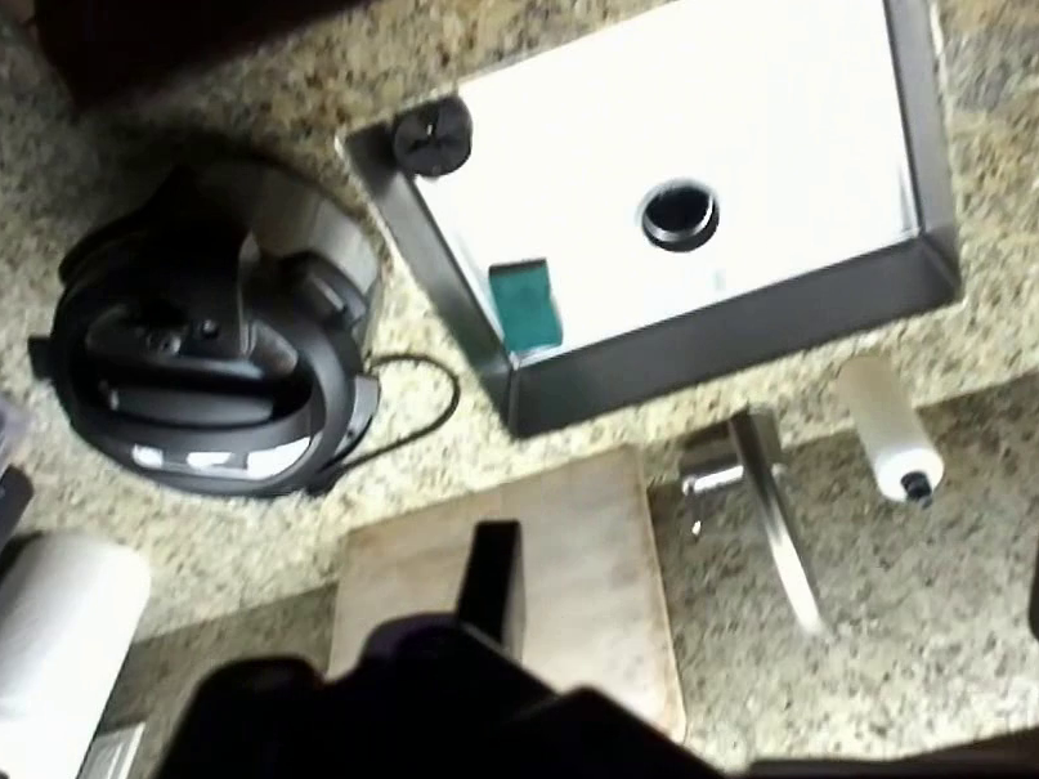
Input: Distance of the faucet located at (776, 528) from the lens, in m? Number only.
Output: 0.758
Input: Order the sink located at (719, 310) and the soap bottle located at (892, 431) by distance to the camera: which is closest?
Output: soap bottle
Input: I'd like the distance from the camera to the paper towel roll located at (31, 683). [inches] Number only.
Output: 39.5
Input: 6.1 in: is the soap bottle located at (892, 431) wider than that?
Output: No.
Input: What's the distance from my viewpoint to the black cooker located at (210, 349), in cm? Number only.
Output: 68.8
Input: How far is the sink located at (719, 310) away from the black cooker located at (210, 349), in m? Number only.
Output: 0.646
